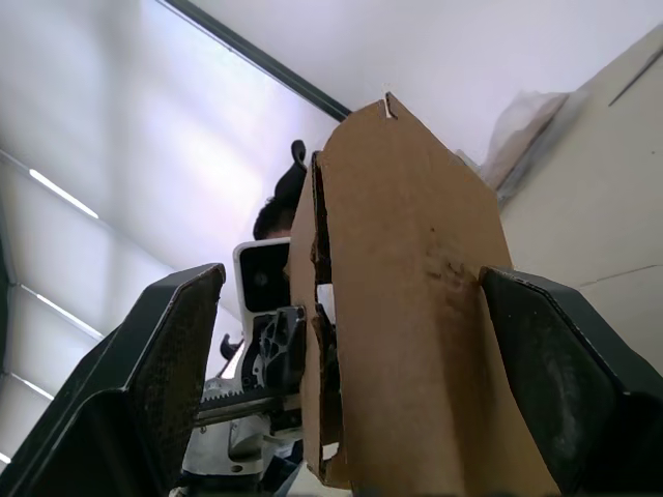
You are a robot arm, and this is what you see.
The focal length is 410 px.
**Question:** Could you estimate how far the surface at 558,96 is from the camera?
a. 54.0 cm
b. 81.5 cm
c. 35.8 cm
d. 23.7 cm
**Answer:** a.

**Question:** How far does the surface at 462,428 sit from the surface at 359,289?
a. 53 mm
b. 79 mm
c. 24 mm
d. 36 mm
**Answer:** d.

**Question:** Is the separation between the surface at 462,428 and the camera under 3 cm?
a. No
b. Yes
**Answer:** a.

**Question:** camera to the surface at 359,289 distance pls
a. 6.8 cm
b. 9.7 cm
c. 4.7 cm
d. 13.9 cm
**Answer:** b.

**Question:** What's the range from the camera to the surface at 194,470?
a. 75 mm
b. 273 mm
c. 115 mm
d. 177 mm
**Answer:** b.

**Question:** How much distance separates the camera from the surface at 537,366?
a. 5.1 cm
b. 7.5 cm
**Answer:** b.

